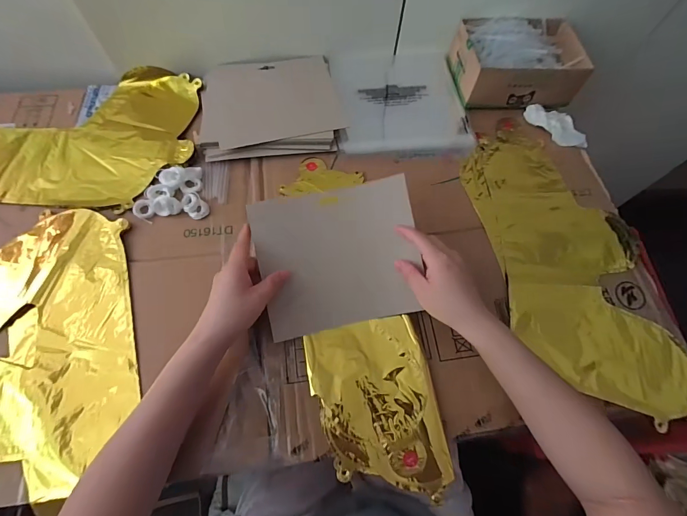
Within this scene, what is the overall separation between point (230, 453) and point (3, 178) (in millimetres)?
497

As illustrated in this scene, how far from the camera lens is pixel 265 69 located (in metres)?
0.58

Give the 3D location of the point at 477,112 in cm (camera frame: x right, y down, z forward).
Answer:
(22.1, -24.0, 57.3)

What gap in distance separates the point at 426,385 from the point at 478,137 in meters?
0.39

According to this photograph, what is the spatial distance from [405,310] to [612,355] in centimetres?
26.7

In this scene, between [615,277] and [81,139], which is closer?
[615,277]

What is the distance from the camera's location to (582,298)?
461mm

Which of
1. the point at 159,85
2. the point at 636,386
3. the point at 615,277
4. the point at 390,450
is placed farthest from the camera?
the point at 159,85

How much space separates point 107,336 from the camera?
406mm

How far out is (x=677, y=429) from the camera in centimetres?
67.9

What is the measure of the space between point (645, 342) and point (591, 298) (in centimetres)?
7.7

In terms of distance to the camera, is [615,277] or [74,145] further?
[74,145]

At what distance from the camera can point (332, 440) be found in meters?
0.38

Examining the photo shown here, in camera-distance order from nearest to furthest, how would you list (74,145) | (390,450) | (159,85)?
(390,450) → (74,145) → (159,85)

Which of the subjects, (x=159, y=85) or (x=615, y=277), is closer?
(x=615, y=277)

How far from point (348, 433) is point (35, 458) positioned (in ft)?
1.06

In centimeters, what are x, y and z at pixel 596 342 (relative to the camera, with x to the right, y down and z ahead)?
(32.5, 10.8, 44.7)

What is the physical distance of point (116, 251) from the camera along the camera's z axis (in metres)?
0.44

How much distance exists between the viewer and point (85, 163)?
501 mm

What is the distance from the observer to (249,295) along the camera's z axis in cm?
36.6

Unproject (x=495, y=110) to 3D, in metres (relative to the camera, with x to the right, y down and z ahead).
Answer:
(0.253, -0.245, 0.578)

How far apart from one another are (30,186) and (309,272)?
0.42m

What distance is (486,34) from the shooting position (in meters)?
0.55
